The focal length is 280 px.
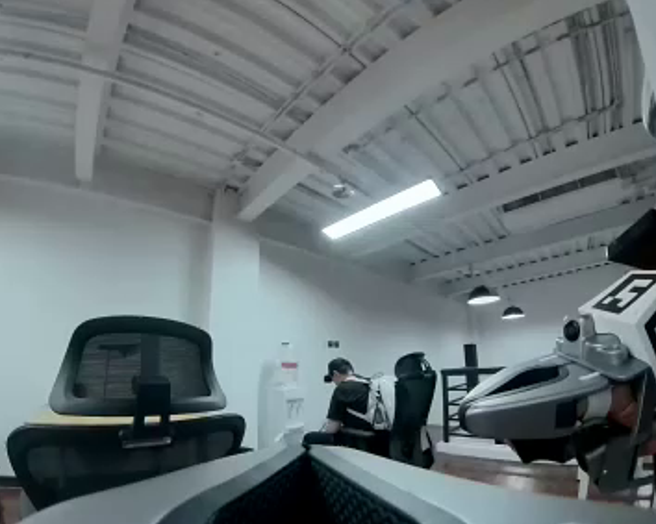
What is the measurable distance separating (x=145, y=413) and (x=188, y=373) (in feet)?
0.42

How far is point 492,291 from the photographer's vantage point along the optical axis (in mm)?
4084

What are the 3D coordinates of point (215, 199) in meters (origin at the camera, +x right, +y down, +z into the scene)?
(-1.143, -0.683, 2.782)

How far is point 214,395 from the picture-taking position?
49.5cm

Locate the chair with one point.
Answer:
[134,400]

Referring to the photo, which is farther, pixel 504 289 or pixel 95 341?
pixel 504 289

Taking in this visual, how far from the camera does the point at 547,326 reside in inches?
176.12

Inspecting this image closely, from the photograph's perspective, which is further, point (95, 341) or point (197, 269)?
point (197, 269)

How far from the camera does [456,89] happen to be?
191.4cm

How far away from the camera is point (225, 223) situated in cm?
274.2

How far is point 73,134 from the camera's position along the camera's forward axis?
1767 mm

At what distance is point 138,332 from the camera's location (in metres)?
0.43

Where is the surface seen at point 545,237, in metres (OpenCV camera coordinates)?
(3.284, -0.478, 3.774)

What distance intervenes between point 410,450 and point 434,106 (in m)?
2.58

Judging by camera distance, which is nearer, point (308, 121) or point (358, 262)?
point (308, 121)

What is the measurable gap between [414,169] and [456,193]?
707 millimetres

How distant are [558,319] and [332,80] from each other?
5.36 m

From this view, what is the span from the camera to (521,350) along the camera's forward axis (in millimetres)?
4674
